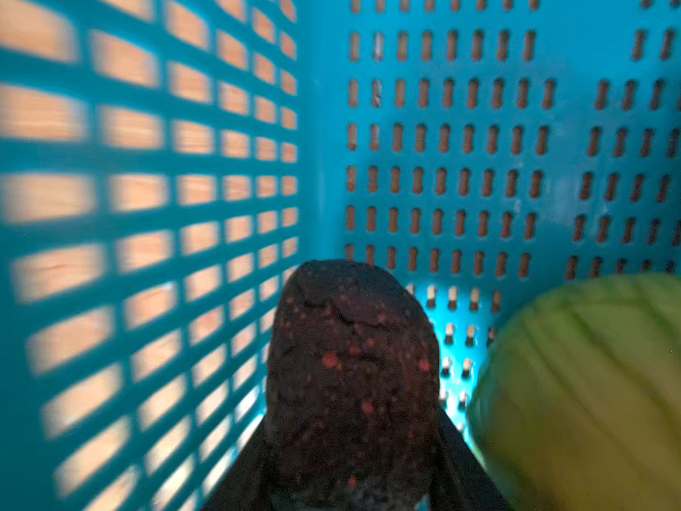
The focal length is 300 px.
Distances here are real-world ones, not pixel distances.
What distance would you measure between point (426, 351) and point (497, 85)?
97 millimetres

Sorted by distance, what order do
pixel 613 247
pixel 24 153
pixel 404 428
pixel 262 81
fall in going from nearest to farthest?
pixel 24 153, pixel 404 428, pixel 262 81, pixel 613 247

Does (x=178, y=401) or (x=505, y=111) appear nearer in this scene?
(x=178, y=401)

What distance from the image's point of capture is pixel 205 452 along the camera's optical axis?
8.4cm

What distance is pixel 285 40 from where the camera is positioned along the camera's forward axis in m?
0.098

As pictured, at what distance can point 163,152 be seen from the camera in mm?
62

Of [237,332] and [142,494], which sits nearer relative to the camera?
[142,494]

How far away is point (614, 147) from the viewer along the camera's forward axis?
10.5cm

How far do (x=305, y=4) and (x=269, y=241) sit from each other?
81 mm

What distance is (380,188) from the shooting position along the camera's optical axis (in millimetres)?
121

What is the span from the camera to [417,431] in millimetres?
67

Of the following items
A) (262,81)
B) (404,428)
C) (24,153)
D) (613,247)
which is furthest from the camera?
(613,247)

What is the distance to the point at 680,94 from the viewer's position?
0.322ft

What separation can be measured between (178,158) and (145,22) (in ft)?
0.076

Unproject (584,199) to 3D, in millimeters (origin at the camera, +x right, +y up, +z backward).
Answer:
(96, 21, -111)

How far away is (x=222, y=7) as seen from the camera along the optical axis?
0.235 ft

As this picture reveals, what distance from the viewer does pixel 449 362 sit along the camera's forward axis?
0.135m

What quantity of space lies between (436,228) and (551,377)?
65 mm

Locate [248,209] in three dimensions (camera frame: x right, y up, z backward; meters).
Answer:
(-0.027, 0.013, -0.090)

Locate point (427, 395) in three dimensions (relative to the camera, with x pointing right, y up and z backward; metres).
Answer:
(0.020, -0.030, -0.068)

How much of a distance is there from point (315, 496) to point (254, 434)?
0.023 metres

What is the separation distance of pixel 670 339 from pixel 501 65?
93 millimetres

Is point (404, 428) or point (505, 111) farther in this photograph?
point (505, 111)
